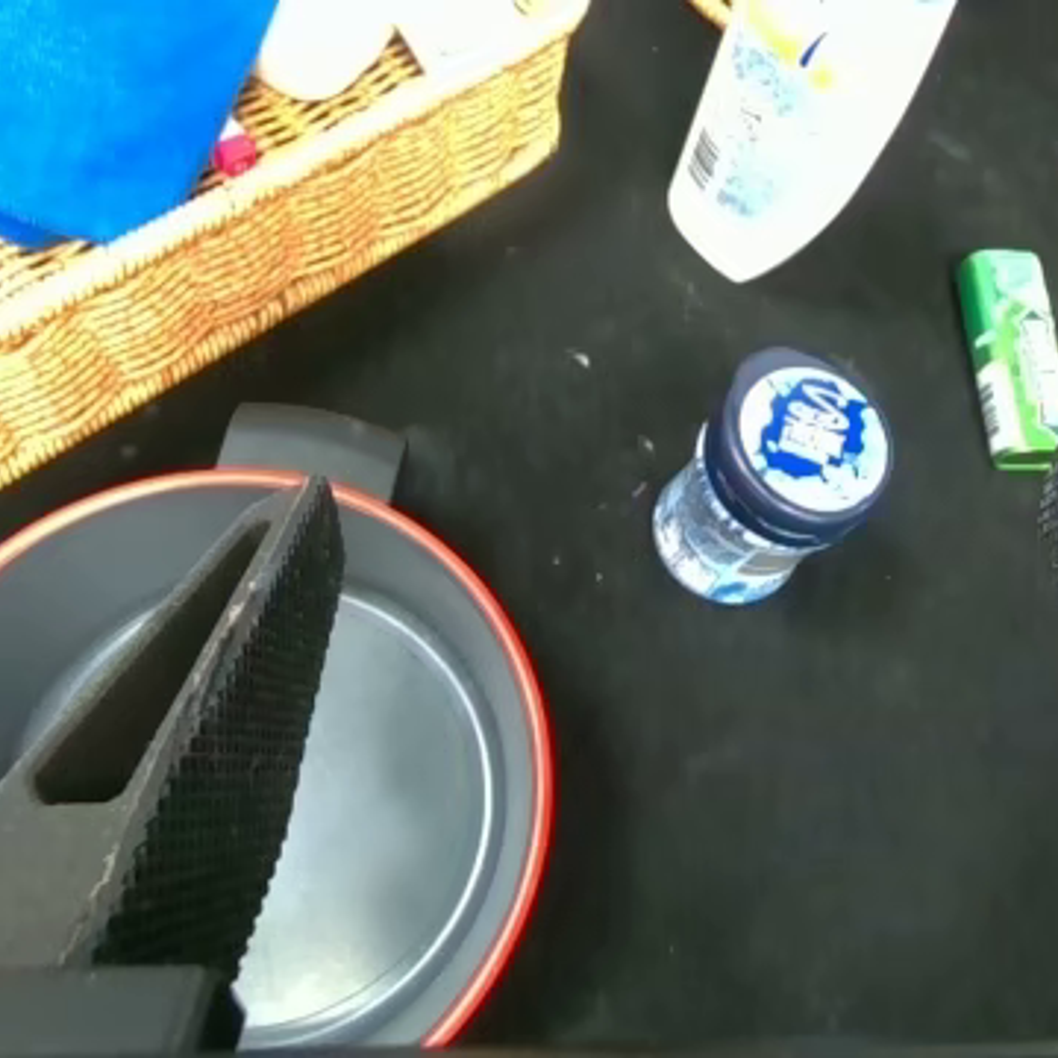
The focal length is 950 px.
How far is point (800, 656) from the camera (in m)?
0.304
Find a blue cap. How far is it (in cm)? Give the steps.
Pixel: (797, 442)
Endpoints: (754, 531), (842, 371)
Span in the image = sqrt((842 - 754)**2 + (531 - 371)**2) = 183 px
Actual span ~ 4.9 cm
Distance = focal length * actual span / span in the image = 950 * 4.9 / 183 = 25.4 cm
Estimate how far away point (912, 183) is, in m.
0.380
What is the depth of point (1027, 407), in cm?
33.1
